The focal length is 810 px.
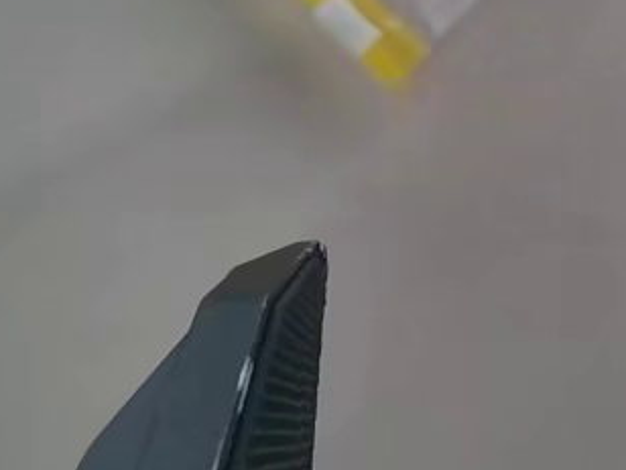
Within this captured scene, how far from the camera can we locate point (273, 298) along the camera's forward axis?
79mm

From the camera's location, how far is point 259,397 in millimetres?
70

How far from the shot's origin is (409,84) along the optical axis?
165 millimetres

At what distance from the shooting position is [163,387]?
71mm

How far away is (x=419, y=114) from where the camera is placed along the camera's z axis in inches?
6.41

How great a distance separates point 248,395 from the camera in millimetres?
69

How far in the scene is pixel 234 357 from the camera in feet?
0.235
